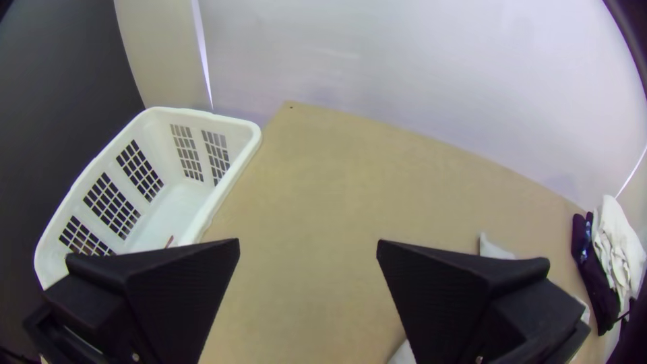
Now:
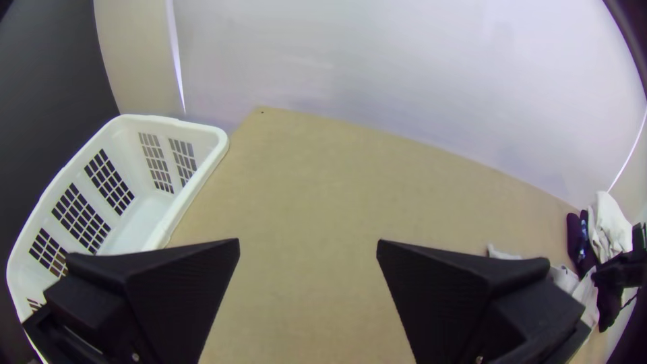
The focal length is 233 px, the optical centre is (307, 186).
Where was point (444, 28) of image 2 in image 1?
[461, 32]
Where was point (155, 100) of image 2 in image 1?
[181, 91]
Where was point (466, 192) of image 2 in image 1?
[477, 188]
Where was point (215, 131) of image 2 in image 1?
[249, 125]
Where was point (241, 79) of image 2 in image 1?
[268, 75]
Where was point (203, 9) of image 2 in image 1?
[230, 7]
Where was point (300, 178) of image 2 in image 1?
[329, 170]
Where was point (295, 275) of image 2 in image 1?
[324, 254]
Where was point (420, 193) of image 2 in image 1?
[434, 187]
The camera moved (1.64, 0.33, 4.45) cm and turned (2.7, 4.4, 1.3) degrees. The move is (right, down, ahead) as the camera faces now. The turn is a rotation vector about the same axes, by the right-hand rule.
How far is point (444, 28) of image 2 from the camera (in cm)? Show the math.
Match in image 1: (461, 32)
Lens distortion: too large to triangulate
Depth by eye ~ 35.6 cm
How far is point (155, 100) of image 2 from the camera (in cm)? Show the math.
Match in image 1: (181, 91)
Lens distortion: too large to triangulate
Depth by eye ~ 75.6 cm
